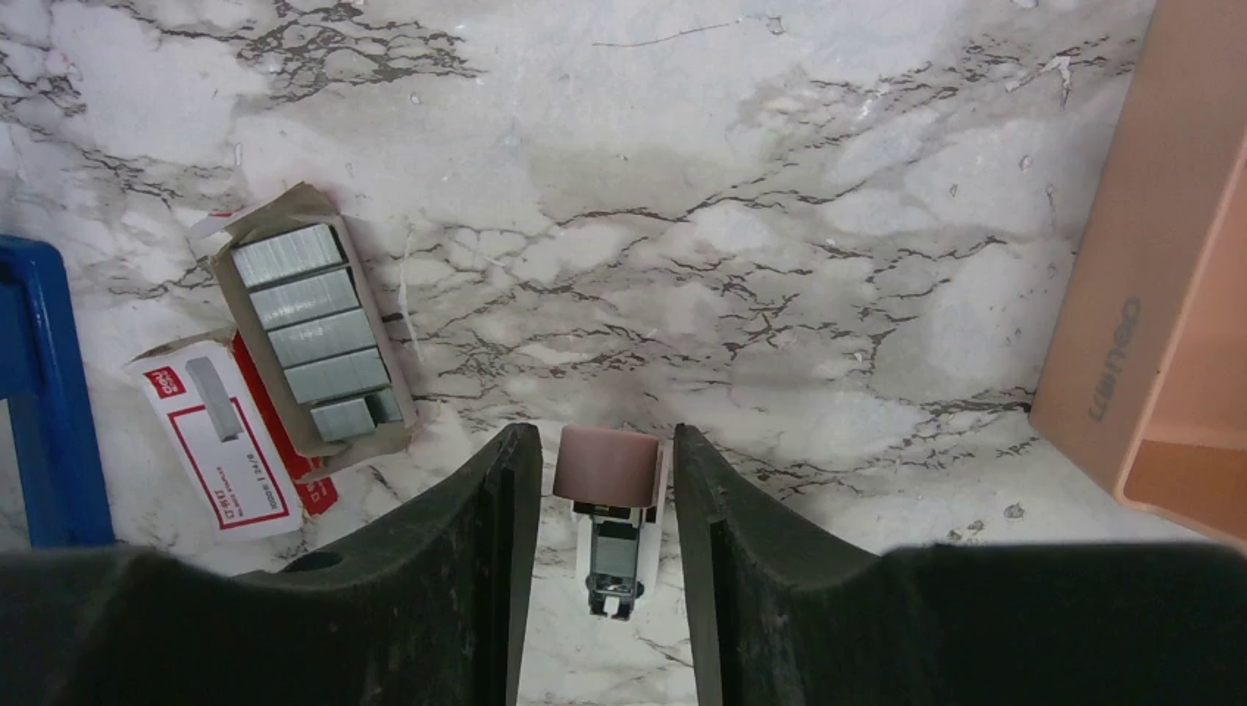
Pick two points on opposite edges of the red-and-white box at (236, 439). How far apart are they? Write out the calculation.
True span ≈ 6.9 cm
Endpoints: (183, 340), (287, 531)
Span in pixels = √((287 − 183)² + (531 − 340)²) = 217 px
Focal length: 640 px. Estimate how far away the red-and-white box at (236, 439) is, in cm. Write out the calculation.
Distance = focal length × true span / span in pixels = 640 × 6.9 / 217 = 20.4 cm
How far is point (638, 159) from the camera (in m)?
0.177
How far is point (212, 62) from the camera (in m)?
0.181
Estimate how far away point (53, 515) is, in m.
0.227
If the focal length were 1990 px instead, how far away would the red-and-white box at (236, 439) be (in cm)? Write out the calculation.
Distance = focal length × true span / span in pixels = 1990 × 6.9 / 217 = 63.3 cm
